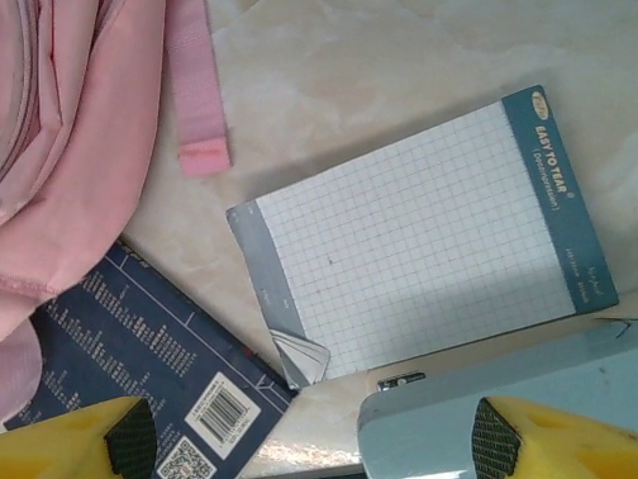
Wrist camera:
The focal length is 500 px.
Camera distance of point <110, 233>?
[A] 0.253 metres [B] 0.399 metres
A
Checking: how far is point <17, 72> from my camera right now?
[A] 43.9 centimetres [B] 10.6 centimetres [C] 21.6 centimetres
C
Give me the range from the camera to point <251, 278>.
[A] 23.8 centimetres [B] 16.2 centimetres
A
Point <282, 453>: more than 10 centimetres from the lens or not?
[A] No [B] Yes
B
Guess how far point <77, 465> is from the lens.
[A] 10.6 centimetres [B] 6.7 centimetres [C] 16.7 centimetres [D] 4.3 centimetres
B
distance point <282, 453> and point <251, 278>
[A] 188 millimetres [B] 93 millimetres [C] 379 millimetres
B
